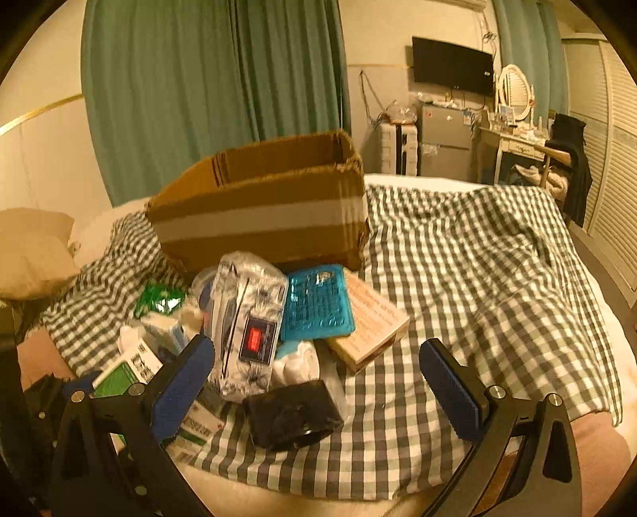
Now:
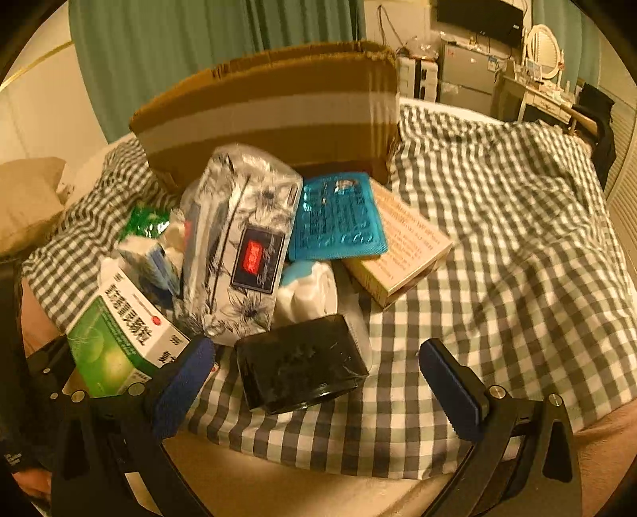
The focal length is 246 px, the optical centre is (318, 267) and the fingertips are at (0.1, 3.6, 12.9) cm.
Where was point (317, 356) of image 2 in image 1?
[304, 408]
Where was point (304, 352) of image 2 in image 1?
[294, 406]
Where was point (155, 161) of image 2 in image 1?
[167, 248]
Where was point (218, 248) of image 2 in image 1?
[230, 333]
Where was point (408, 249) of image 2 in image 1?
[372, 327]
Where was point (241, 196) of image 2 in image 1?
[244, 294]
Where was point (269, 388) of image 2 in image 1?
[268, 432]
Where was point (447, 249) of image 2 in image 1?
[406, 323]
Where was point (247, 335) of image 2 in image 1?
[251, 394]
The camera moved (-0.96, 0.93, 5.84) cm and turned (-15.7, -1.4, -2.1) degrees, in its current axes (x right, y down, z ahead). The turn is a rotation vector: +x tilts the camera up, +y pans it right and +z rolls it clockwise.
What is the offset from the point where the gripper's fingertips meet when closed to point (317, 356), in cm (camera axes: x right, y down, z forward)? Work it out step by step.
Match in image 1: (304, 408)
Lens distortion: too large to triangulate
Depth by eye ≈ 12.8 cm
Right of the camera ≈ 0.0 cm
Down from the camera ≈ 4.9 cm
From the fingertips = (right, down, depth) - fingertips = (0.0, 4.9, 12.8) - (0.1, 3.6, 12.9) = (-0.1, 1.3, -0.1) cm
Between the fingers? maybe
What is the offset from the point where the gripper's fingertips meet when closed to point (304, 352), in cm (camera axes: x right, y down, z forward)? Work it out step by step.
Match in image 1: (294, 406)
Lens distortion: too large to triangulate
Depth by eye ≈ 13.0 cm
Right of the camera ≈ -0.7 cm
Down from the camera ≈ 4.7 cm
From the fingertips = (right, down, depth) - fingertips = (-0.7, 4.7, 13.0) - (0.1, 3.6, 12.9) = (-0.8, 1.1, 0.1) cm
Between the fingers? maybe
